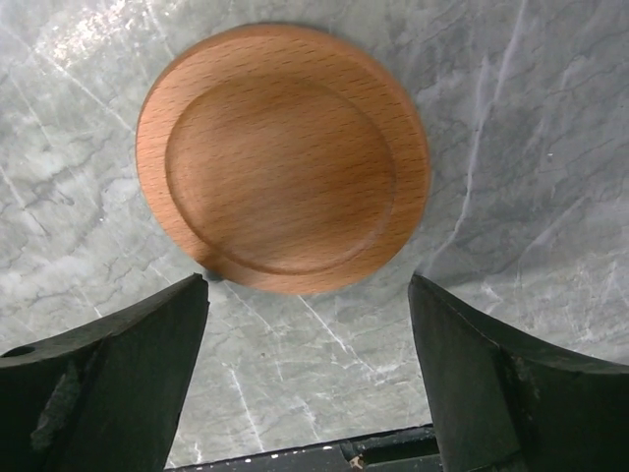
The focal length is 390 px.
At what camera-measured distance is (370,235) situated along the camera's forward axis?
127 millimetres

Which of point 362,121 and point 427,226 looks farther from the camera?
point 427,226

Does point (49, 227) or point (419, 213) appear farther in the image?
point (49, 227)

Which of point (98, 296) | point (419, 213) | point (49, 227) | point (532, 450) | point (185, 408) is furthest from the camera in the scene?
point (185, 408)

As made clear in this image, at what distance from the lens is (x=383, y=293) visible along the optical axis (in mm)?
154

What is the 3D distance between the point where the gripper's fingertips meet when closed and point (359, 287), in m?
0.020

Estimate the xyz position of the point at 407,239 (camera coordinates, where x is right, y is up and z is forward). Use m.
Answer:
(0.028, -0.002, 0.126)

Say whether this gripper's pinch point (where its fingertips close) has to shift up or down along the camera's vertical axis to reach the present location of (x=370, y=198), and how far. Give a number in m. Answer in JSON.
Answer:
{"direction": "up", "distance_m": 0.030}

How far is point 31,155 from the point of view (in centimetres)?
12.5

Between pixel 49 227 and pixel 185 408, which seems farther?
pixel 185 408

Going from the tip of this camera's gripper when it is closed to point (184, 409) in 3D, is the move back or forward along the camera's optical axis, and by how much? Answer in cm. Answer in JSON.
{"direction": "forward", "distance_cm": 7.1}

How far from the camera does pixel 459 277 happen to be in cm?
14.6

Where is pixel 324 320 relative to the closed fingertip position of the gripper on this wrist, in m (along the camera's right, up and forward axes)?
(0.007, -0.018, 0.016)

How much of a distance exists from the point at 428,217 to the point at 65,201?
12.7cm

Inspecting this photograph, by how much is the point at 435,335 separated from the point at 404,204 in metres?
0.040

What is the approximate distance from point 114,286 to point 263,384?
0.089 m

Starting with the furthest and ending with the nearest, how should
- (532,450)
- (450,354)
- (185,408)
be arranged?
(185,408)
(450,354)
(532,450)

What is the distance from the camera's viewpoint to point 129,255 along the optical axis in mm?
149

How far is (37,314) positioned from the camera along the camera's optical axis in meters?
0.175

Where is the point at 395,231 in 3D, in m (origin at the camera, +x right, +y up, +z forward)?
(0.024, 0.001, 0.125)

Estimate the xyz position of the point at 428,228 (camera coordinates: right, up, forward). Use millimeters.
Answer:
(37, 2, 133)

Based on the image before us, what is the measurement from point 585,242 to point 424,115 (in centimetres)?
7.6

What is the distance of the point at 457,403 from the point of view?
0.094m

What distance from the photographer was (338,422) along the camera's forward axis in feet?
0.717

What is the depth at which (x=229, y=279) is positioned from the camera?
0.469ft

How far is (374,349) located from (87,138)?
5.50 inches

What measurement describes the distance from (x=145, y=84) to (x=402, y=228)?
87mm
